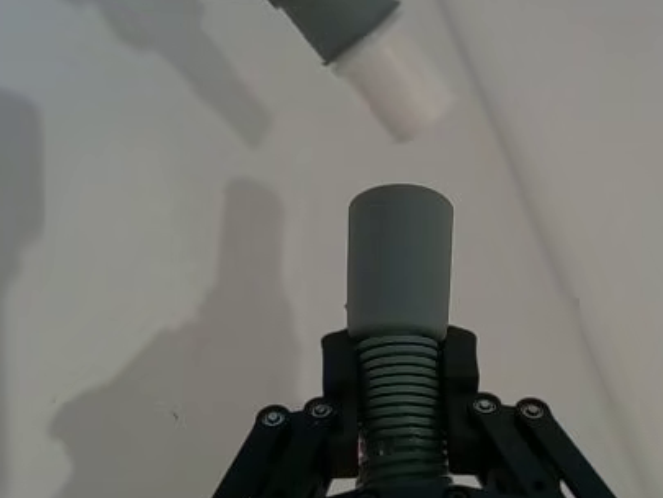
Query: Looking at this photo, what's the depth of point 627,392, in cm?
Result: 44.1
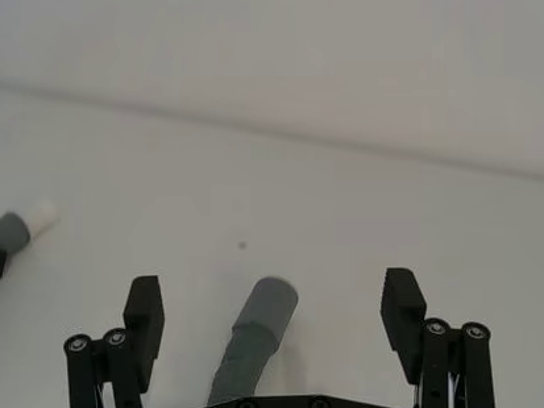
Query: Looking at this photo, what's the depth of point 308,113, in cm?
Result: 47.3
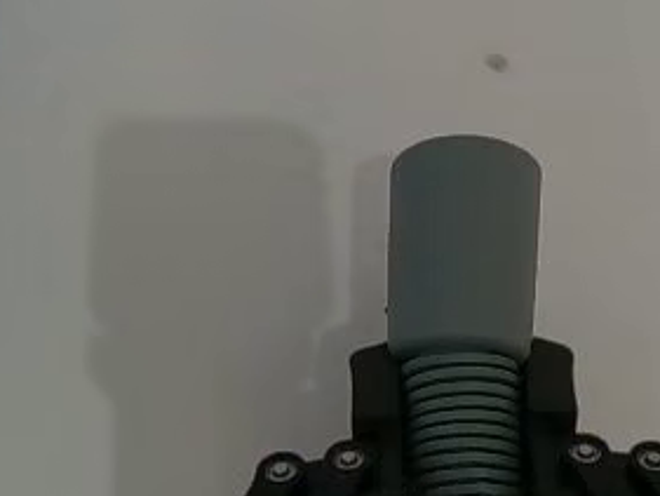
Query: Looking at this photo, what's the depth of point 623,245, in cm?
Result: 22.7
